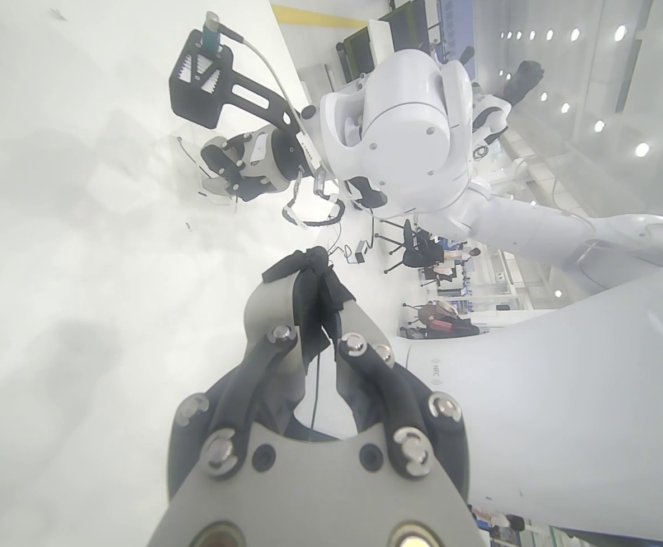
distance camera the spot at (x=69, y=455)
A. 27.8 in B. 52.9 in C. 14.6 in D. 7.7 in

D

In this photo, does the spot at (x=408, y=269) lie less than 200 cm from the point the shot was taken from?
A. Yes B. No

B

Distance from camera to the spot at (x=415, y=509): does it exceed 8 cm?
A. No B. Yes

A

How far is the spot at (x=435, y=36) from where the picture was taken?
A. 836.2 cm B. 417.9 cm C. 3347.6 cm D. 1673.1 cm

B

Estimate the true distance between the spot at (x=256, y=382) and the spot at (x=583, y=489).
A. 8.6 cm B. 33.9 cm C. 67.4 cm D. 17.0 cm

B

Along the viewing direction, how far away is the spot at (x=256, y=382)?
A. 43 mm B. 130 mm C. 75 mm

C

